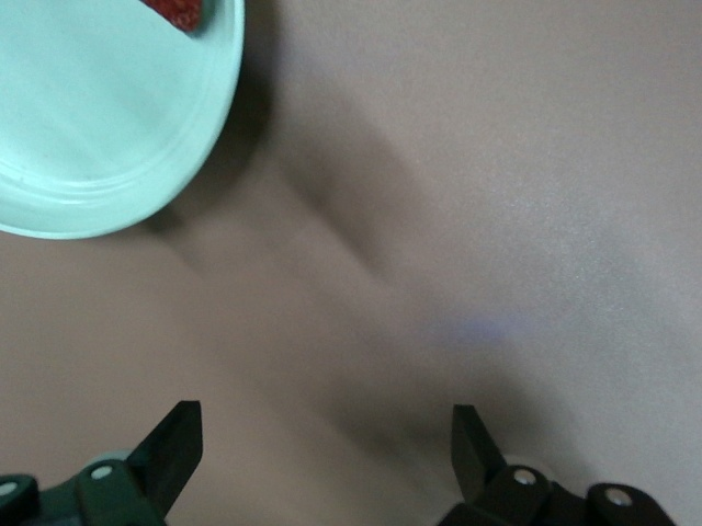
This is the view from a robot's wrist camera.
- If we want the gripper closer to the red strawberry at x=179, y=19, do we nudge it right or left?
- Left
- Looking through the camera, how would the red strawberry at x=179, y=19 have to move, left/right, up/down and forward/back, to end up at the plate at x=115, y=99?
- Left: 3.9 cm; down: 2.1 cm; forward: 2.5 cm
